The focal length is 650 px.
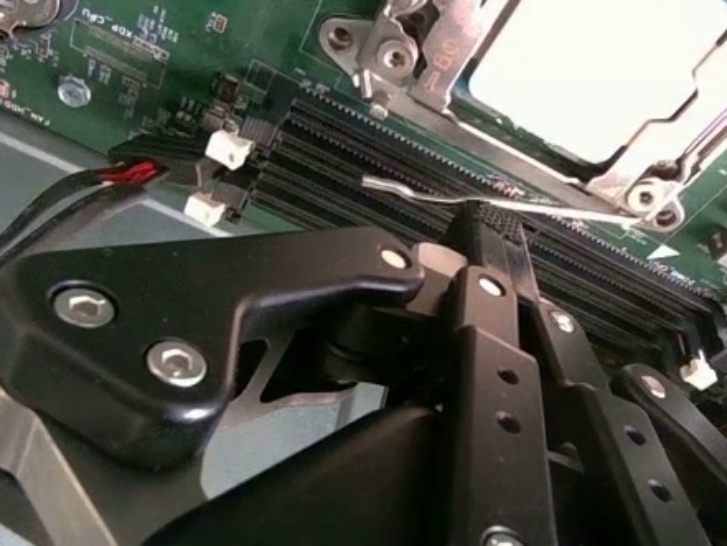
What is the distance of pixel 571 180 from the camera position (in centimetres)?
15.6

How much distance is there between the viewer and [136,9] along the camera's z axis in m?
0.151

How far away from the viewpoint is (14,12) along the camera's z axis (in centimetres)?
15.0

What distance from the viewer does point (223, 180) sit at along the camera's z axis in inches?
6.18

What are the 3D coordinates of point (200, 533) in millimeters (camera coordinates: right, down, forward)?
(-15, 24, 60)

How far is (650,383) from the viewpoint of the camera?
0.116 meters

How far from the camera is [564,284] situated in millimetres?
183

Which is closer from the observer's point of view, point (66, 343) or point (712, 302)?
point (66, 343)

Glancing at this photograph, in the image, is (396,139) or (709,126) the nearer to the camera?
(709,126)

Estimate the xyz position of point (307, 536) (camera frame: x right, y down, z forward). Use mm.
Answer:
(-5, 26, 64)

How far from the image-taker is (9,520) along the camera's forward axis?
3.26 inches

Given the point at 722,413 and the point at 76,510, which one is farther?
the point at 722,413

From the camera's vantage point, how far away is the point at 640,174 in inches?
5.90

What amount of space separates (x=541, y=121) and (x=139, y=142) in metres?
0.093

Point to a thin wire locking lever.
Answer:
[541, 208]

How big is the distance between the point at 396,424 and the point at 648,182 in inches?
4.01

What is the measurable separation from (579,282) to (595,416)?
9.6 centimetres

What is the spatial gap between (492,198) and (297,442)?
78 millimetres
